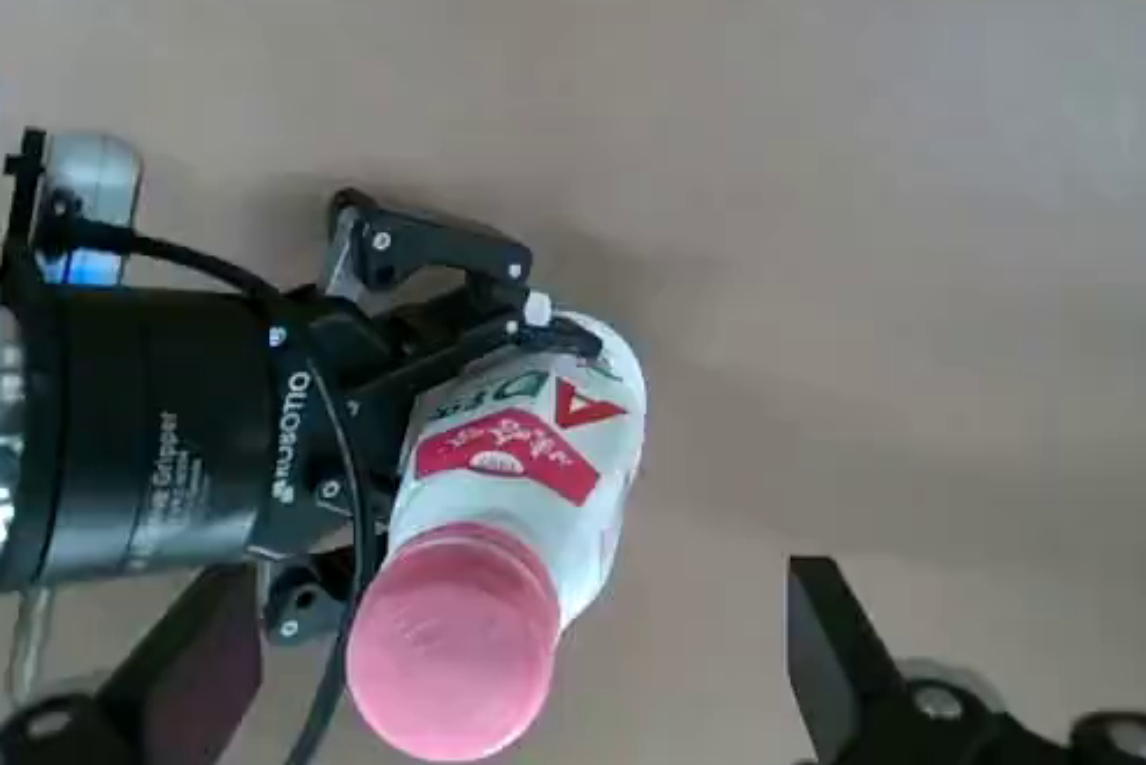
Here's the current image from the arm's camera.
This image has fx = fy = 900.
To pick up the pink cap, how wide is it across? Tell me briefly.
About 0.041 m across.
Work out how far the pink cap near (454,631) is from the red-pink label near (512,445). Tell me briefly.
Around 0.060 m.
